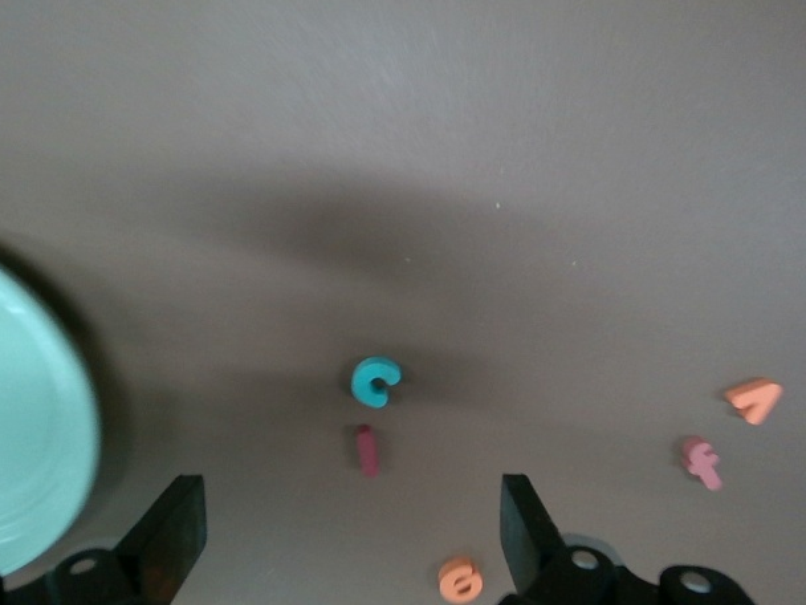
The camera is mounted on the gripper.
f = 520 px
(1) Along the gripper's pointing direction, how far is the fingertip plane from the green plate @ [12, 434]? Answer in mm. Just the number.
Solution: 88
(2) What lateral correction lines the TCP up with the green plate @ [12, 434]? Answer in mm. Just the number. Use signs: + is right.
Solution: -176
